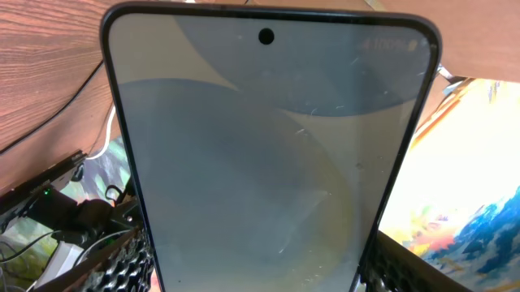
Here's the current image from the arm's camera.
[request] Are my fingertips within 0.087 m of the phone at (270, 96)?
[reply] Yes.
